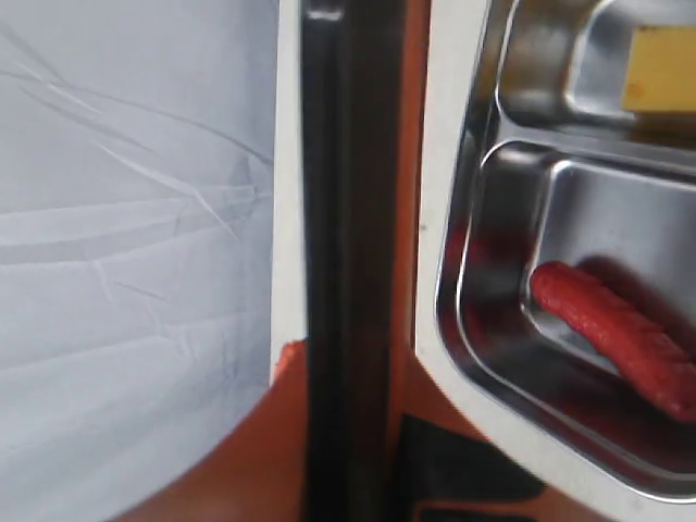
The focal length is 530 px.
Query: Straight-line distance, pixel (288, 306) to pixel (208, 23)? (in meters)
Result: 0.296 m
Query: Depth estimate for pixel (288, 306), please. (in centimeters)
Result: 54.8 cm
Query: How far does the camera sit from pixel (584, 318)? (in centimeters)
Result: 25.6 cm
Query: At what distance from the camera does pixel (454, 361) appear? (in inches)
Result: 10.8 in
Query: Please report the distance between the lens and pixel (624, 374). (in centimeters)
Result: 24.6 cm
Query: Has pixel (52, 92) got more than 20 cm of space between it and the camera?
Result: yes
